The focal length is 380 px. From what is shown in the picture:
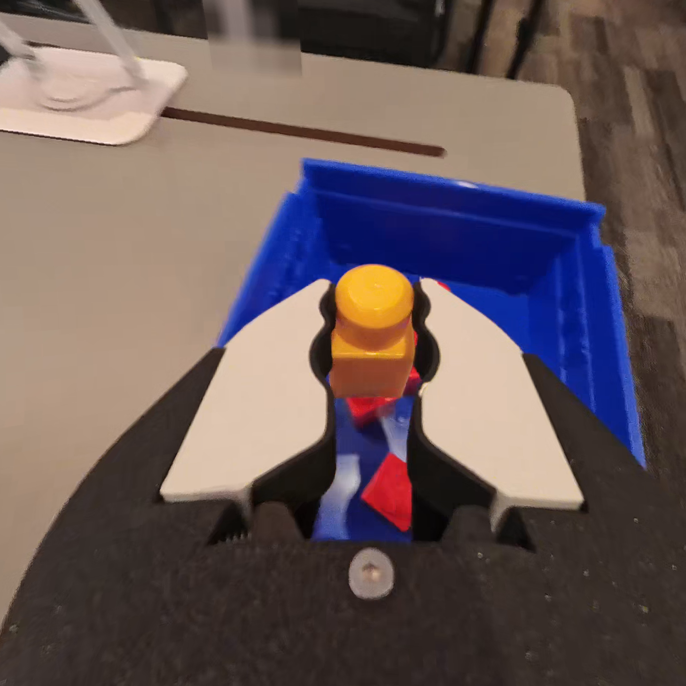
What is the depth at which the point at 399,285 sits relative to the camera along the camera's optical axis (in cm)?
12.3

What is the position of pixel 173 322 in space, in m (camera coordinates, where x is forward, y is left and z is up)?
(0.330, 0.140, 0.020)

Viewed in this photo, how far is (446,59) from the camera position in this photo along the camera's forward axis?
5.600ft

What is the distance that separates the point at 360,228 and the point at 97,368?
0.23 metres

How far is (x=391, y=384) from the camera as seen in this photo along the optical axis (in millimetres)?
154

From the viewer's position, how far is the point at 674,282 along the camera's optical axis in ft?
3.76

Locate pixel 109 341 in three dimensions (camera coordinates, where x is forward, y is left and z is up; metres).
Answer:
(0.325, 0.187, 0.004)

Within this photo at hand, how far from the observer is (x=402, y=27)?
37.47 inches

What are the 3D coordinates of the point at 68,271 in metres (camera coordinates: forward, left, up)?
(0.357, 0.243, 0.068)

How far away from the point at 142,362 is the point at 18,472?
0.10 metres

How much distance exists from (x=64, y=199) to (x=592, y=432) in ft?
1.60

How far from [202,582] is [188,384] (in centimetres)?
4.4

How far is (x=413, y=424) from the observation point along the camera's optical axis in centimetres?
7.6

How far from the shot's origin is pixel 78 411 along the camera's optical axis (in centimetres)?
30.2

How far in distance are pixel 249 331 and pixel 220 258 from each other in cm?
28.1

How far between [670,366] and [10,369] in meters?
1.41

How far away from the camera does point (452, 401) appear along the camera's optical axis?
8.0 centimetres

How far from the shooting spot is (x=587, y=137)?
1.46 metres
